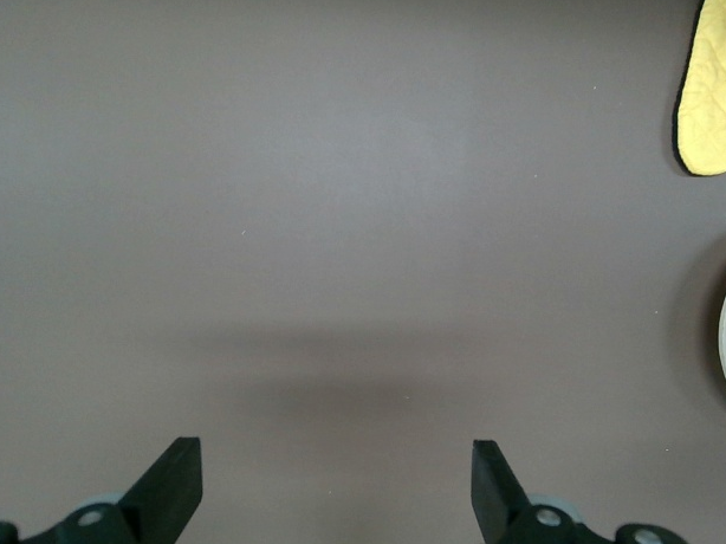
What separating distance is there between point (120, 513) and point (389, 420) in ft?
1.69

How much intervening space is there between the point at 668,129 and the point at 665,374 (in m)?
0.32

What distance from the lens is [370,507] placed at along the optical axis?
60.8cm

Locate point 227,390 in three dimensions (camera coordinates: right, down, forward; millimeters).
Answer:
(-174, 153, 589)

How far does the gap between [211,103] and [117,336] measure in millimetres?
314

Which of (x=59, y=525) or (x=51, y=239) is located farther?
(x=51, y=239)

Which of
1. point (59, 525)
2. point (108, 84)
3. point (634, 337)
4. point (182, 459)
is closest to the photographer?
point (59, 525)

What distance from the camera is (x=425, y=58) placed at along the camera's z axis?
0.56m

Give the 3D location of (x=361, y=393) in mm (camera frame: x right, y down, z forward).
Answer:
(-2, 157, 592)

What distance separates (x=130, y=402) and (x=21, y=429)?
146 millimetres

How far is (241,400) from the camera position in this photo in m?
0.59

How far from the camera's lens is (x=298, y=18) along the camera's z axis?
1.797 ft

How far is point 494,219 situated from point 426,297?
13.1 cm

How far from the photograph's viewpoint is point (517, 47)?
556mm

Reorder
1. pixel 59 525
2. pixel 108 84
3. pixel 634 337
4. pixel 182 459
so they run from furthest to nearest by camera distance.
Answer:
pixel 634 337 > pixel 108 84 > pixel 182 459 > pixel 59 525

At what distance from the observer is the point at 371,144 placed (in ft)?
1.85

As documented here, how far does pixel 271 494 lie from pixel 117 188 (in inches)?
17.29

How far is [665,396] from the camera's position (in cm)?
60.2

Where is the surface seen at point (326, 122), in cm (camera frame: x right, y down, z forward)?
(-4.4, -18.2, 56.0)

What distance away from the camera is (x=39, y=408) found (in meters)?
0.59

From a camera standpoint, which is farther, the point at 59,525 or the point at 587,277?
the point at 587,277

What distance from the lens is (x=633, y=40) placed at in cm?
55.7
